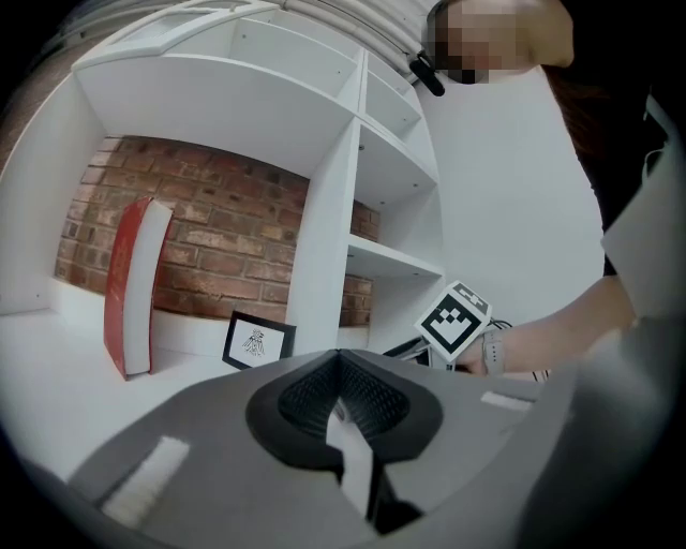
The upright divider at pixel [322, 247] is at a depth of 249 millimetres.
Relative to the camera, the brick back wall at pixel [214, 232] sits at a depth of 366 millimetres.
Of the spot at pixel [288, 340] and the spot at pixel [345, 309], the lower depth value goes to the spot at pixel [288, 340].
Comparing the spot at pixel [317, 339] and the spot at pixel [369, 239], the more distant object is the spot at pixel [369, 239].
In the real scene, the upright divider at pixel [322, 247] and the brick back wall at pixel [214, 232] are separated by 338 millimetres, point to point.
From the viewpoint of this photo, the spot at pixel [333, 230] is 220 millimetres away.
